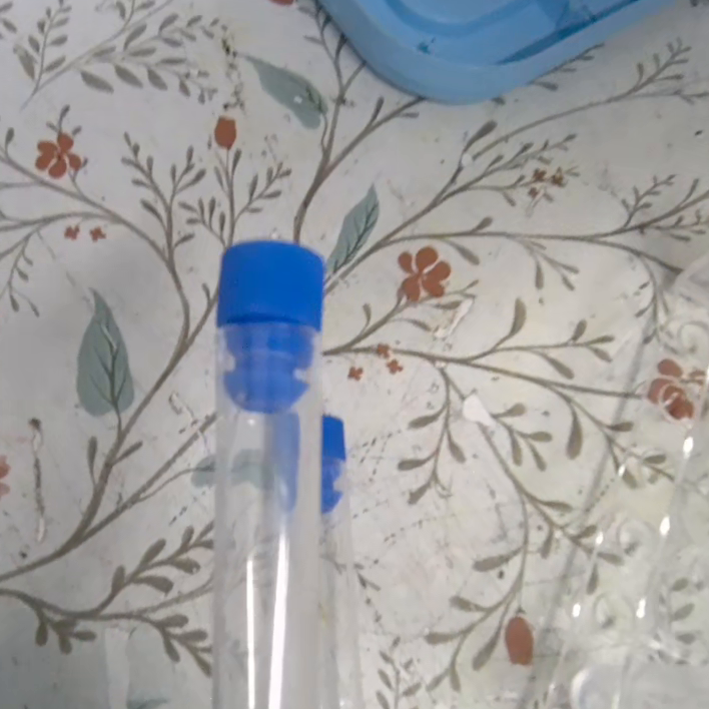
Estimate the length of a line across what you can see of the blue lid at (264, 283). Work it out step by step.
Real span ≈ 1.4 cm
Endpoints: (219, 282), (322, 286)
Span in pixels = √((322 − 219)² + (286 − 282)²) = 103 px
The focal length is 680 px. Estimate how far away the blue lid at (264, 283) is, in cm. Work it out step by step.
Depth = focal length × real span ÷ span in pixels = 680 × 1.4 ÷ 103 = 9.2 cm
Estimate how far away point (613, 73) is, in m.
0.210
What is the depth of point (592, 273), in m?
0.192
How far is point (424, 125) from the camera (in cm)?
20.1
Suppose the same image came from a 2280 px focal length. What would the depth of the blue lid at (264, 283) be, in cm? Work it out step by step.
Depth = focal length × real span ÷ span in pixels = 2280 × 1.4 ÷ 103 = 31.0 cm
